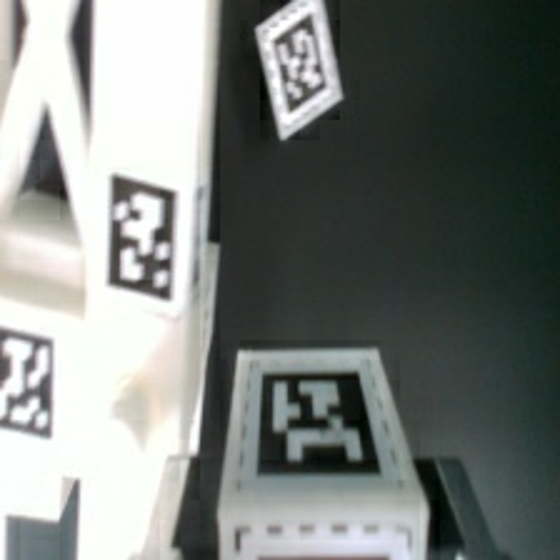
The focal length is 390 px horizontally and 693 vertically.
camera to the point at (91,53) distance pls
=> The camera is 20.7 centimetres from the point at (91,53).
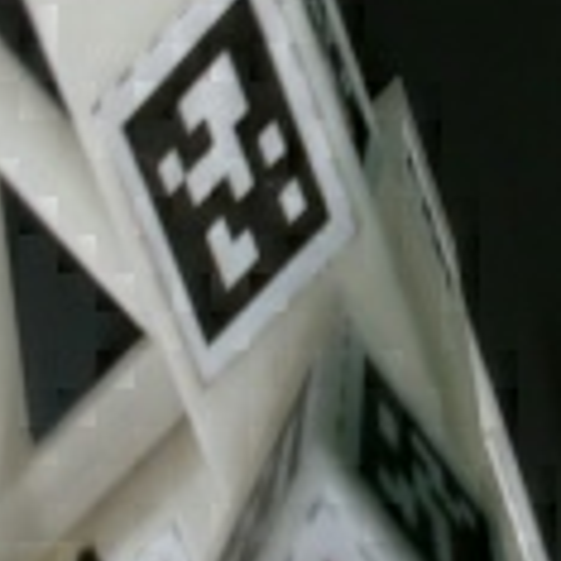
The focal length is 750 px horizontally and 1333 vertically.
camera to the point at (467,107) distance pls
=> The camera is 19.1 centimetres from the point at (467,107).
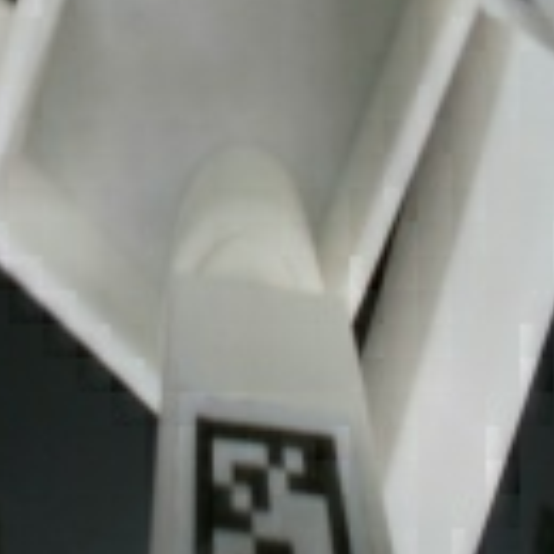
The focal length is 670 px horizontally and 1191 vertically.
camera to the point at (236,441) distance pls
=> The camera is 9.3 centimetres from the point at (236,441).
